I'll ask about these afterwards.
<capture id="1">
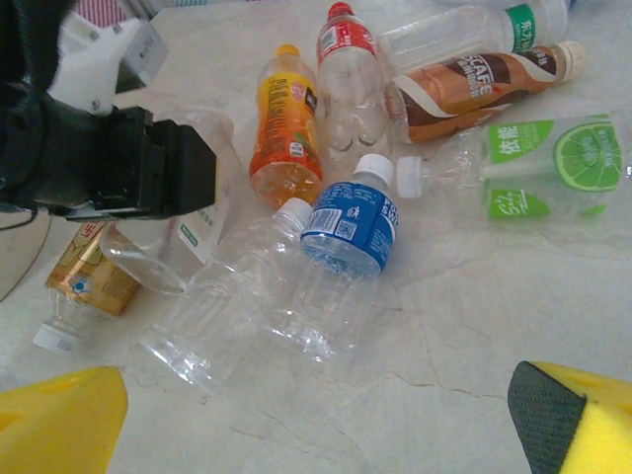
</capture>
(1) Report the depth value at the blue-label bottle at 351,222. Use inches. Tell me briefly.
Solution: About 10.2 in.
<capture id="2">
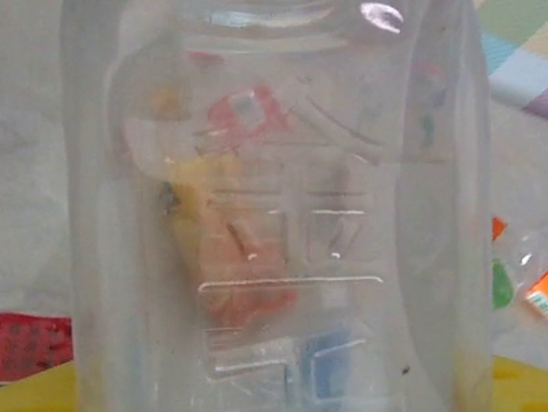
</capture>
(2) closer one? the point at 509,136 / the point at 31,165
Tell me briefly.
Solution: The point at 31,165, I think.
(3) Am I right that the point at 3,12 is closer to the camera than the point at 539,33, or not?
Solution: yes
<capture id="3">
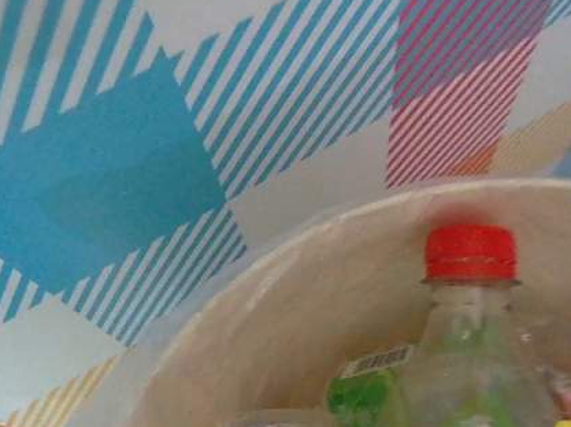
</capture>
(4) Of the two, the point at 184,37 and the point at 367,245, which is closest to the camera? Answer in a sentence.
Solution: The nearer one is the point at 184,37.
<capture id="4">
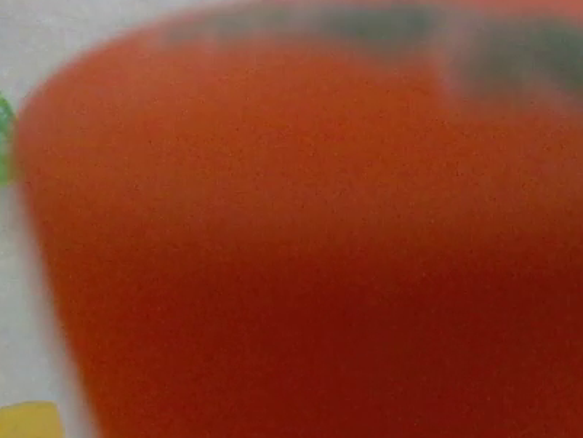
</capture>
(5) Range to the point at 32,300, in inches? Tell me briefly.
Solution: Looks like 12.1 in.
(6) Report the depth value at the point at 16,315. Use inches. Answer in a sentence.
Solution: The depth is 11.7 in.
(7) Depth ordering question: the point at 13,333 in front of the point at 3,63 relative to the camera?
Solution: yes
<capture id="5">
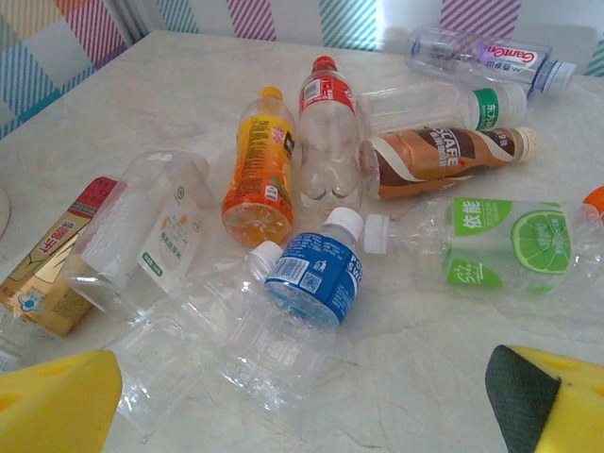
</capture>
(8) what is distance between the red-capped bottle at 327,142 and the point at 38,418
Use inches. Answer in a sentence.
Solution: That's roughly 12.5 in.
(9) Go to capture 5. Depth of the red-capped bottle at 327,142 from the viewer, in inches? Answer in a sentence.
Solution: It's roughly 13.9 in from the lens.
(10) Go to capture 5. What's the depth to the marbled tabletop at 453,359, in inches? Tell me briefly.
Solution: Close to 10.4 in.
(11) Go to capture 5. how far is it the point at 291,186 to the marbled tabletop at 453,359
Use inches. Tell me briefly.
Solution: 8.0 in
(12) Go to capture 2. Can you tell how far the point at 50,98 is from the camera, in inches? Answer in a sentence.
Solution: The camera is 16.9 in from the point at 50,98.
